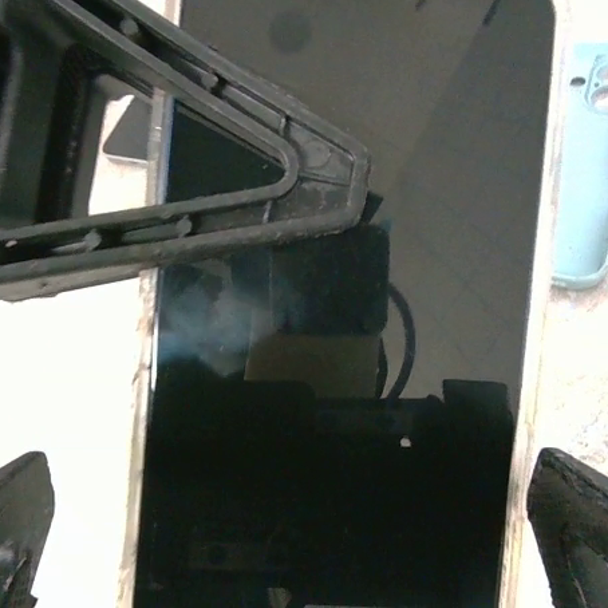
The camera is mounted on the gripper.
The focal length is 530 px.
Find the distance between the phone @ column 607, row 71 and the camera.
28.6 cm.
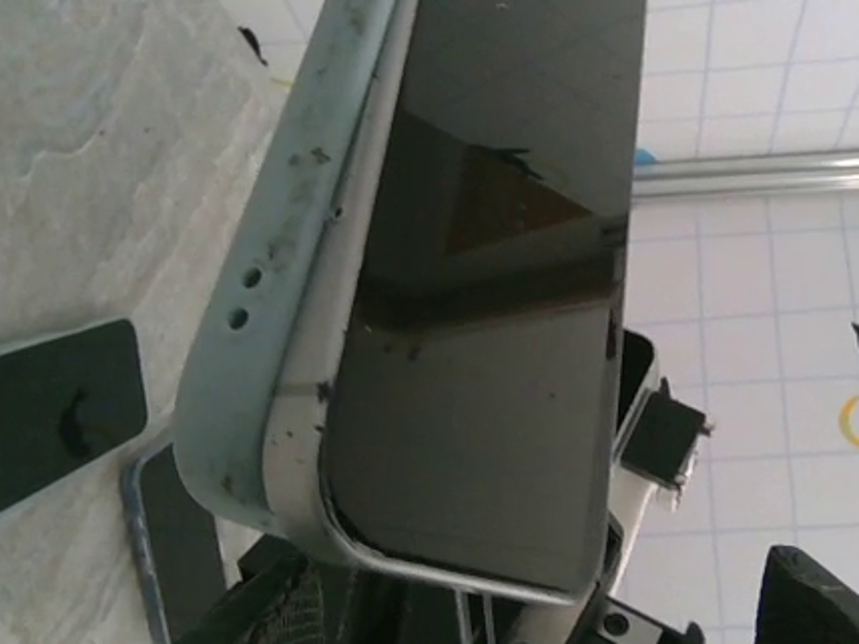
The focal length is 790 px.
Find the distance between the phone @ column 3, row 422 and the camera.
35.5 cm.
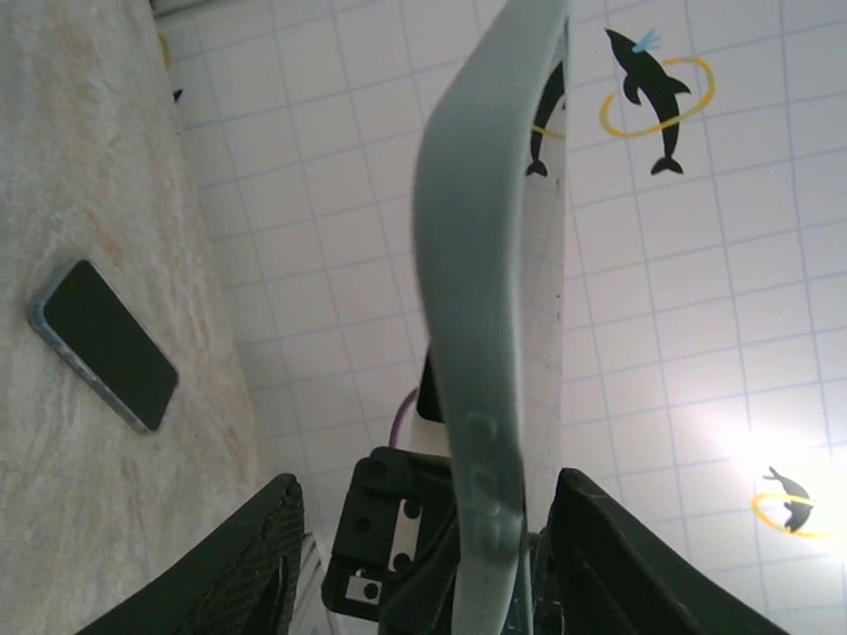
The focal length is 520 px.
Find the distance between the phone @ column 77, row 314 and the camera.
38.1 cm.
